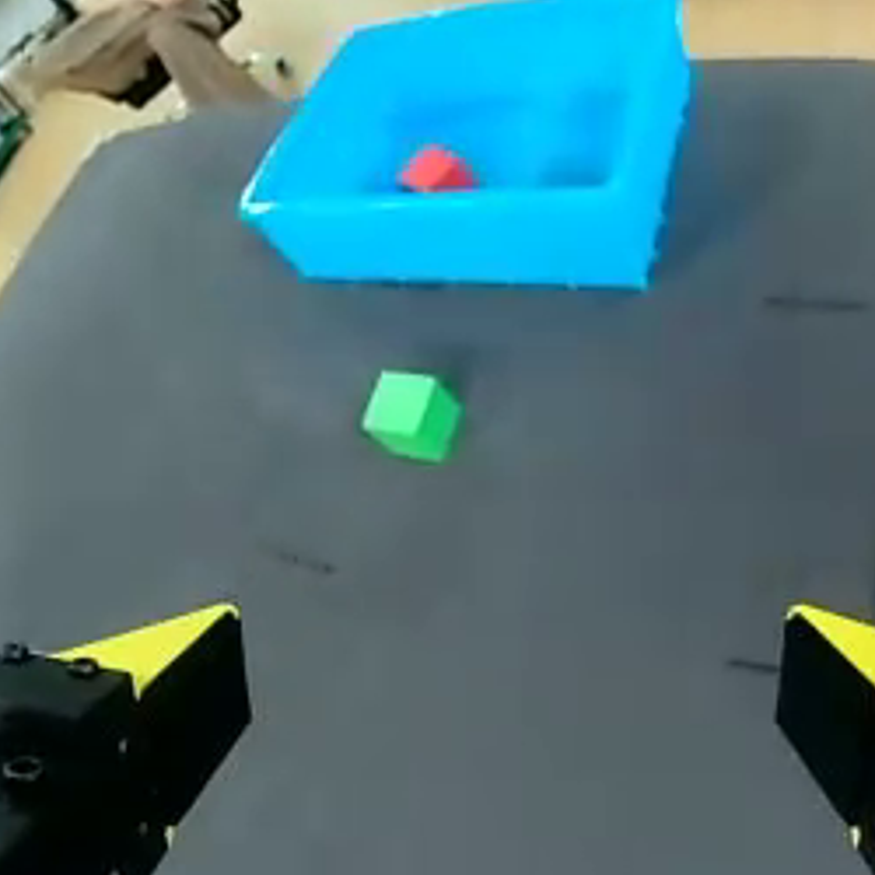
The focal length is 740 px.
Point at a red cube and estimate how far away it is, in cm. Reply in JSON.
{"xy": [432, 169], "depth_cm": 41.0}
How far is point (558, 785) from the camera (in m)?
0.251
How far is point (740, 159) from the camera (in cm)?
38.3
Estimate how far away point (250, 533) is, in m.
0.363
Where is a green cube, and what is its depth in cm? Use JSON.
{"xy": [411, 407], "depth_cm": 33.3}
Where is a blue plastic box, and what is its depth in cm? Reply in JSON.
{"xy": [558, 92], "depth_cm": 45.0}
